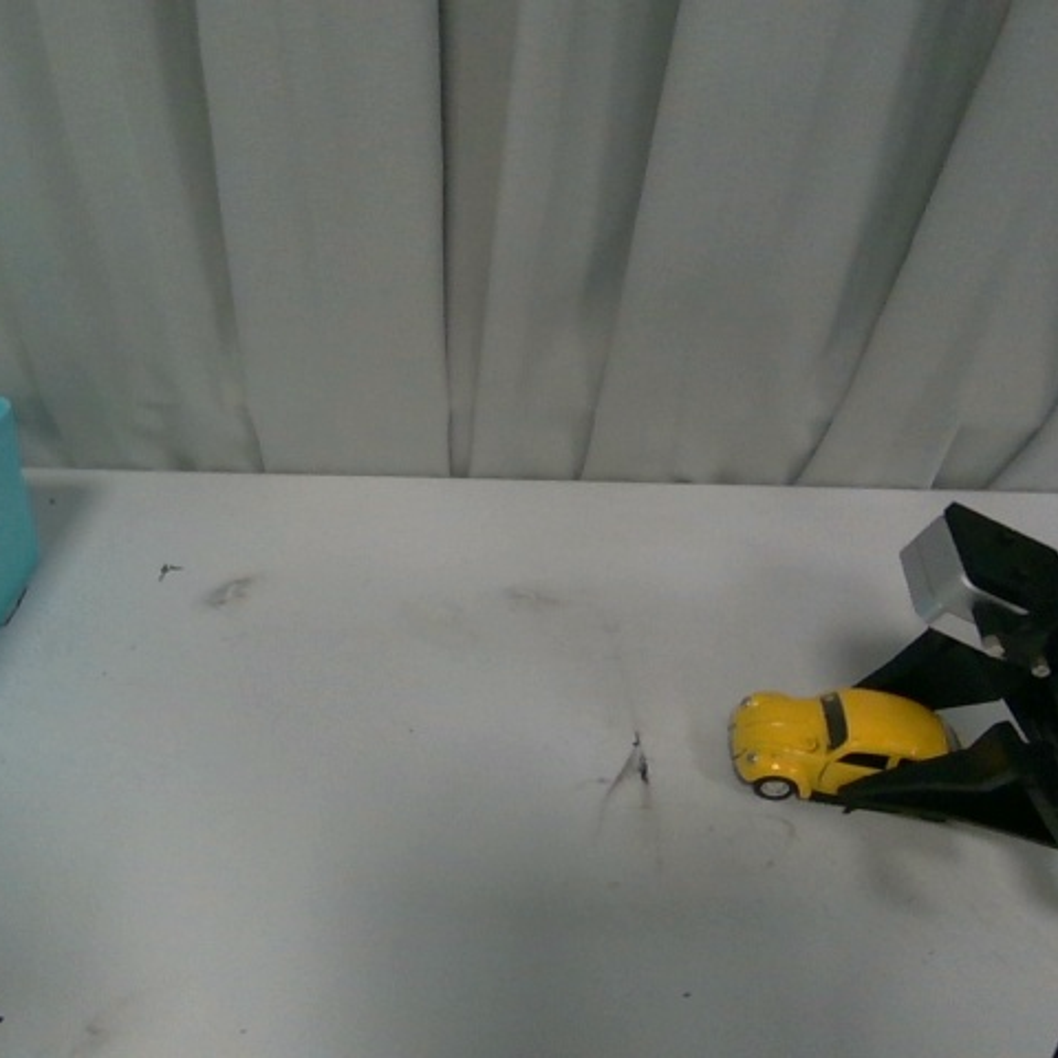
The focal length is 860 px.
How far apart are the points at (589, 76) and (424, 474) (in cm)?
26.1
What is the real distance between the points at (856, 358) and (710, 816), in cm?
29.6
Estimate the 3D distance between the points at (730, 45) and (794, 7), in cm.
2.9
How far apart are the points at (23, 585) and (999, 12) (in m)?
0.58
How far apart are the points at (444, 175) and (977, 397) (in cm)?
34.4
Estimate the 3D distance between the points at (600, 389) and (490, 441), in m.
0.08
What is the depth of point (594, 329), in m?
0.51
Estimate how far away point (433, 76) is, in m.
0.43
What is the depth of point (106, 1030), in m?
0.31
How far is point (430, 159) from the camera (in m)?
0.46
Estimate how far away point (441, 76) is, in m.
0.44
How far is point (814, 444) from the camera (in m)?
0.56
